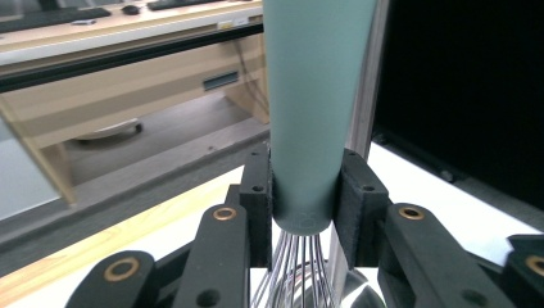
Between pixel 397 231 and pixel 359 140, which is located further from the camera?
pixel 359 140

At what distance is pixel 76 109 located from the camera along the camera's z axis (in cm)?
125.5

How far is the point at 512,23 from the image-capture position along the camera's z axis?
806 mm

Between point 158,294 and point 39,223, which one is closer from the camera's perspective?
point 158,294

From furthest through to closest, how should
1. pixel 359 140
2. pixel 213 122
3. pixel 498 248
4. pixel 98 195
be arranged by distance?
1. pixel 213 122
2. pixel 98 195
3. pixel 498 248
4. pixel 359 140

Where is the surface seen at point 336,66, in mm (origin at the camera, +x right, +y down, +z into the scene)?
(15, -21, 66)

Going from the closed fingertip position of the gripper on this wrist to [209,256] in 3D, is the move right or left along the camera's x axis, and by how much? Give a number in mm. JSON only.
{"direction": "left", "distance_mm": 22}

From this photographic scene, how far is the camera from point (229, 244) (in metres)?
0.061

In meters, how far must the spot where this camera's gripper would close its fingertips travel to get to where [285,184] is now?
0.023

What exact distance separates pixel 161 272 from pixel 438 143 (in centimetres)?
138.0

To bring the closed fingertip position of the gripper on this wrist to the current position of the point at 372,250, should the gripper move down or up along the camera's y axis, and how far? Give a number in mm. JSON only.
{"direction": "down", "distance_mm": 21}

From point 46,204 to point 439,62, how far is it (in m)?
1.936

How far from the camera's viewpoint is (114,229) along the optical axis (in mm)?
478

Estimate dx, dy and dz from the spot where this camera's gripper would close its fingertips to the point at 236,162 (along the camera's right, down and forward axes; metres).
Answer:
(-0.222, 0.041, 1.551)

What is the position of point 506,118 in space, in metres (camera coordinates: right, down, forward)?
(0.795, -0.121, 0.939)

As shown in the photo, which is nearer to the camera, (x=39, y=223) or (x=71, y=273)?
(x=71, y=273)

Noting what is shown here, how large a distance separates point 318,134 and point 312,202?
0.026 metres

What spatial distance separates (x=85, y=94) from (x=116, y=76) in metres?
0.154

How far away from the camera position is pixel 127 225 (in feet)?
1.583

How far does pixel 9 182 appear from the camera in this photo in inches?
48.38

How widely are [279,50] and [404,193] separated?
0.474 meters

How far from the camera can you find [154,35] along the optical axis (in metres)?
1.183

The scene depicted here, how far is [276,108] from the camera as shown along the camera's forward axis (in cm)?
7.9

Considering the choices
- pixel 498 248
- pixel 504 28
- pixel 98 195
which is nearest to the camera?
pixel 498 248

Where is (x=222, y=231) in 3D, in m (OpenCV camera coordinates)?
(-0.012, 0.018, 0.065)

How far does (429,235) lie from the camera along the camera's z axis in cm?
6.3

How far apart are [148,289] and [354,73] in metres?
0.068
